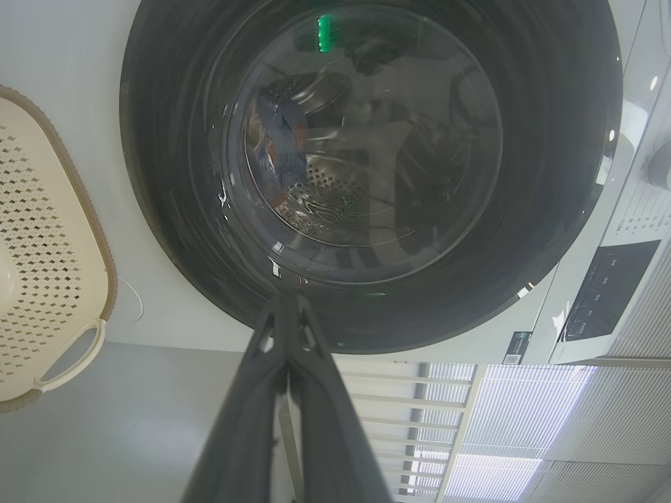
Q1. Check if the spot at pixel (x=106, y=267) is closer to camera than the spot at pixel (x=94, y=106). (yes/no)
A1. no

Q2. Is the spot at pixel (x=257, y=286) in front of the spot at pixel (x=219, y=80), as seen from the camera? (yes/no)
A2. no

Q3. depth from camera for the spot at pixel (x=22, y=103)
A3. Somewhere near 29.3 centimetres.

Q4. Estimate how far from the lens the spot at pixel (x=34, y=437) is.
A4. Estimated at 42.8 centimetres.

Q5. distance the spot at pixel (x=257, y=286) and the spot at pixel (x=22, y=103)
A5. Around 30.9 centimetres.

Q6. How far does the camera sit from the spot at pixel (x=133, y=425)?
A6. About 64.2 centimetres from the camera.

